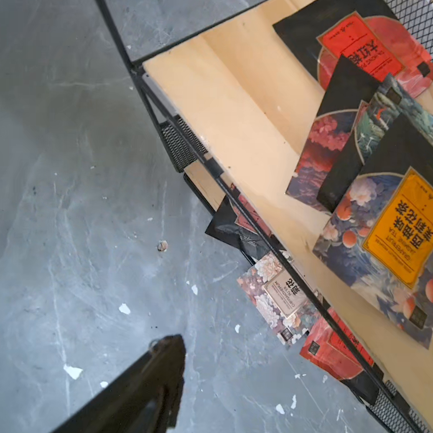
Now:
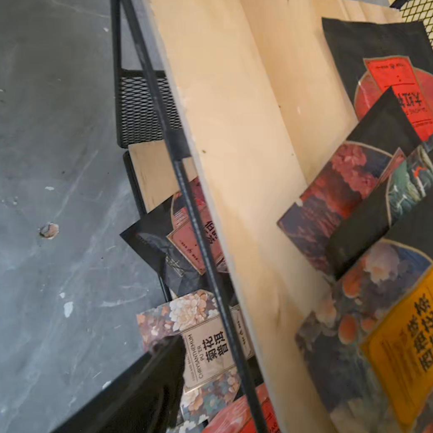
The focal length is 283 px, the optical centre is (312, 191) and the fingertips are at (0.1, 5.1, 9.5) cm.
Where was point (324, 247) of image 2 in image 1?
[316, 196]
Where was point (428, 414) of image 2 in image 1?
[427, 273]
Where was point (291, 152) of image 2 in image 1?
[283, 141]
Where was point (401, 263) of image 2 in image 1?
[377, 186]
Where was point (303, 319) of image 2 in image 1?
[316, 241]
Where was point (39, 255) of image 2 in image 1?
[163, 263]
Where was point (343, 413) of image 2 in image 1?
[360, 285]
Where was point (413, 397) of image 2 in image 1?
[411, 266]
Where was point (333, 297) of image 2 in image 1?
[332, 223]
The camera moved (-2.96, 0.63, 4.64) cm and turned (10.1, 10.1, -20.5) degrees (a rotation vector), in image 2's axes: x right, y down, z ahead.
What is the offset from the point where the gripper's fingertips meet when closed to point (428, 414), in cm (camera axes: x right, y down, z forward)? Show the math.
Same point in image 1: (427, 273)
Lens distortion: small
Corrected for the turn = (427, 273) rotated by (-10.1, -10.1, 20.5) degrees = (334, 353)
Shift in x = 334 - 428 = -94 px
Pixels from centre = 334 - 312 = 22 px
Depth = (focal length * move right - pixels from centre * move ahead) / shift = (283 * (-2.96) - 22 * 4.64) / (-94) = (-837.68 - 102.08) / (-94) = -939.76 / (-94) = 10.0 cm
Right of the camera: about 4.1 cm
Down from the camera: about 7.4 cm
Offset = (right, down, depth) - fingertips = (4.1, 7.4, 10.0) - (0.1, 5.1, 9.5) = (4.0, 2.3, 0.5) cm
If I closed now, would that point be between the fingertips? no
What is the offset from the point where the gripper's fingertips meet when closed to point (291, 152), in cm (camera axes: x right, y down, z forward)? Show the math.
Same point in image 1: (283, 141)
Lens distortion: small
Corrected for the turn = (283, 141) rotated by (-10.1, -10.1, 20.5) degrees = (244, 174)
Shift in x = 244 - 291 = -47 px
Pixels from centre = 244 - 312 = -68 px
Depth = (focal length * move right - pixels from centre * move ahead) / shift = (283 * (-2.96) - (-68) * 4.64) / (-47) = (-837.68 - (-315.52)) / (-47) = -522.16 / (-47) = 11.1 cm
Right of the camera = (x - centre x) * depth / focal length = (291 - 312) * 11.1 / 283 = -0.8 cm
Down from the camera = (y - centre y) * depth / focal length = (152 - 191) * 11.1 / 283 = -1.5 cm
Offset = (right, down, depth) - fingertips = (-0.8, -1.5, 11.1) - (0.1, 5.1, 9.5) = (-0.9, -6.6, 1.6) cm
If I closed now, would that point be between the fingertips? no
